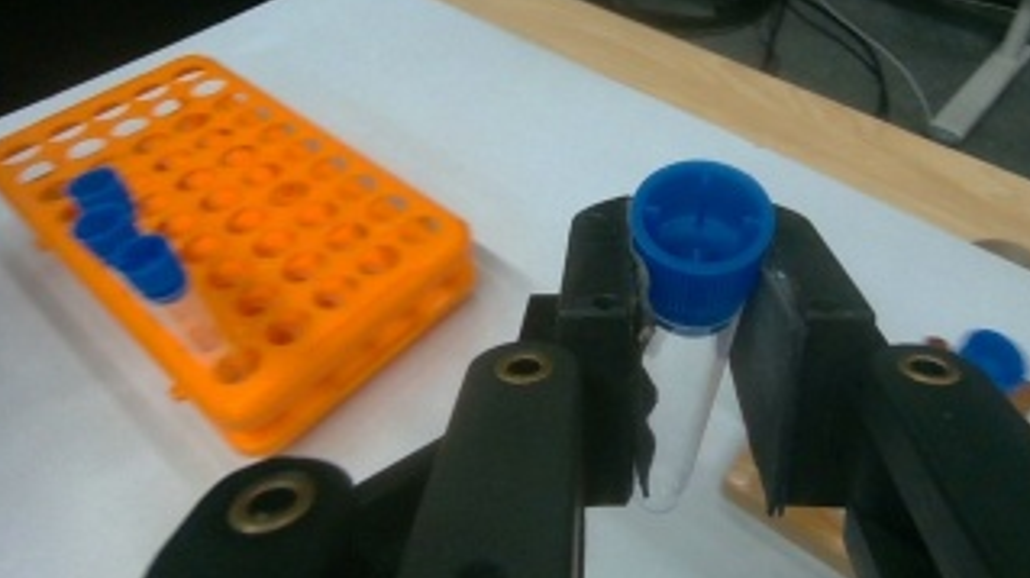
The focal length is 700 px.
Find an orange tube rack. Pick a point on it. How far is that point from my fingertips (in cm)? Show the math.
Where the fingertips would meet: pixel (671, 263), depth ≈ 11.2 cm
Orange tube rack: pixel (237, 230), depth ≈ 32.1 cm
Forward = object depth - fingertip depth = 32.1 - 11.2 = 20.9 cm
Right of the fingertips ≈ -18.3 cm
Down from the fingertips ≈ -0.2 cm
Distance = √(forward² + right² + down²) = √(20.9² + (-18.3)² + (-0.2)²) = 27.8 cm
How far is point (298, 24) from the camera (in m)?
0.532
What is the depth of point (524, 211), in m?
0.388
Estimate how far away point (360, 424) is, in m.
0.298
